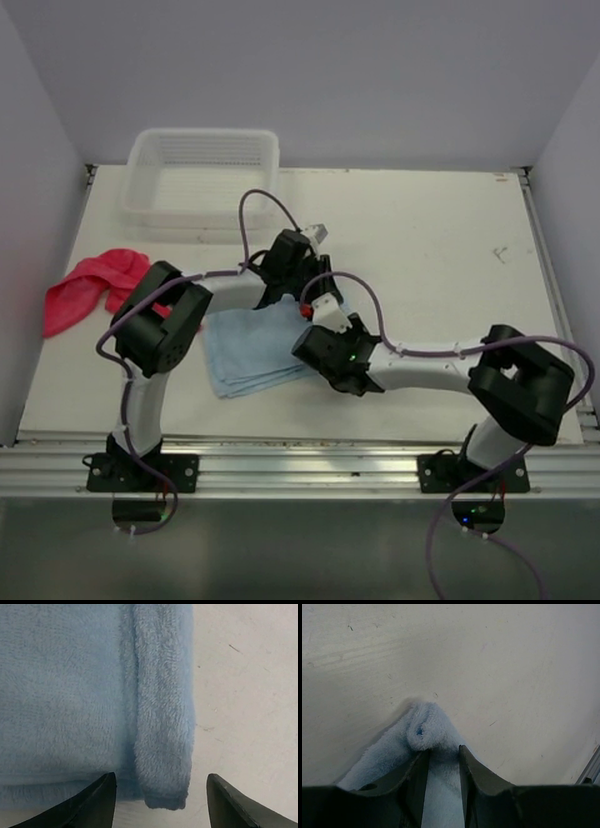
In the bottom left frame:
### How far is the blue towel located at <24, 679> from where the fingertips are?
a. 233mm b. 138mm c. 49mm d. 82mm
d.

